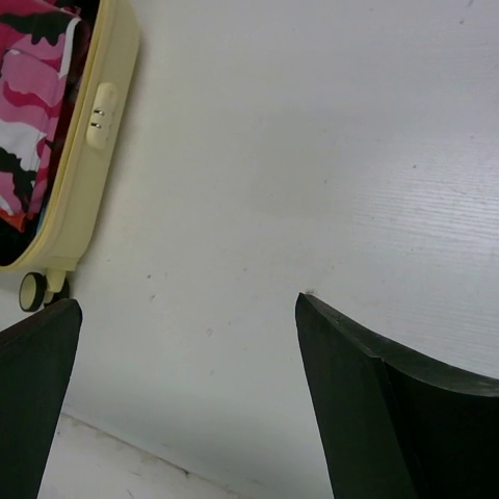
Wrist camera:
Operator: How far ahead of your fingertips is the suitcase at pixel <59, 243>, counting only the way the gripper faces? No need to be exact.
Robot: About 24 cm.
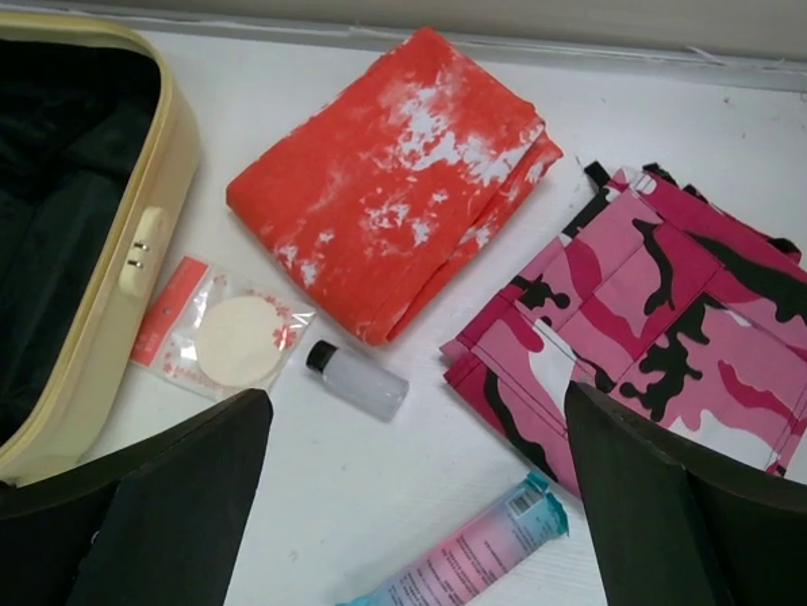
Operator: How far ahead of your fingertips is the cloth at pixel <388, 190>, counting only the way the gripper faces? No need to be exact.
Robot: About 34 cm.
